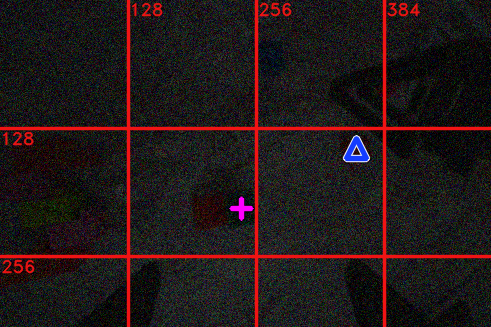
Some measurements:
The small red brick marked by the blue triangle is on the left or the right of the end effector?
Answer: right
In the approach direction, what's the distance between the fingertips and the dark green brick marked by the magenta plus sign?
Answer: around 0.092 m
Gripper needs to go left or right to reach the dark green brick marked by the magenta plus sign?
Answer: left
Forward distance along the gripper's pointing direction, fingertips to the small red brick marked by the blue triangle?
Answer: around 0.182 m
